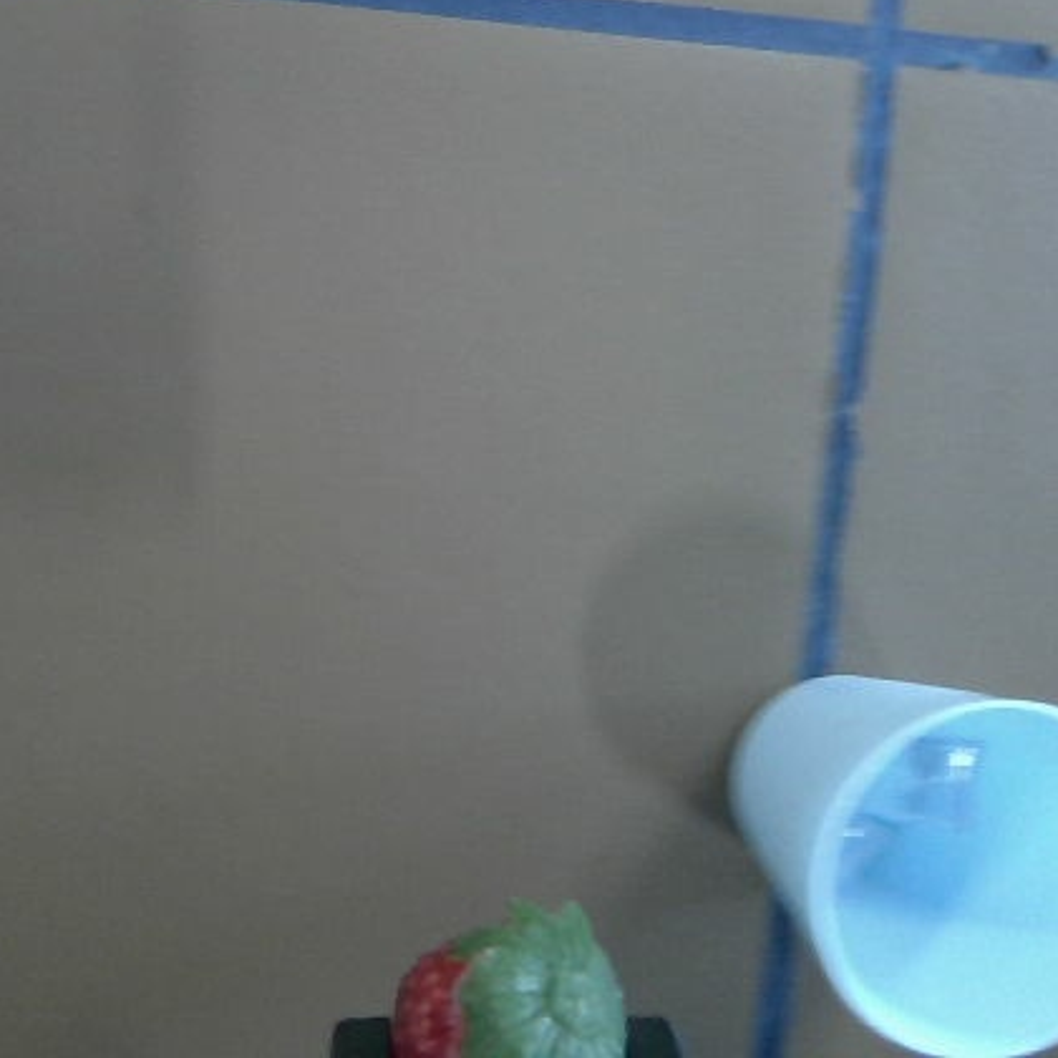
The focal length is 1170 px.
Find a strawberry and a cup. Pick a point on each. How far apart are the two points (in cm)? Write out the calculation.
Strawberry: at (517, 998), depth ≈ 14.9 cm
Cup: at (950, 867), depth ≈ 30.6 cm
Gap across the image ≈ 13.2 cm
Depth gap = 30.6 - 14.9 = 15.7 cm
Distance = √(gap across the image² + depth gap²) = √(13.2² + 15.7²) = 20.5 cm
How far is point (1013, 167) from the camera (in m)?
0.330
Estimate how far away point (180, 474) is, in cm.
31.5
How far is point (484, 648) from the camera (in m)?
0.321
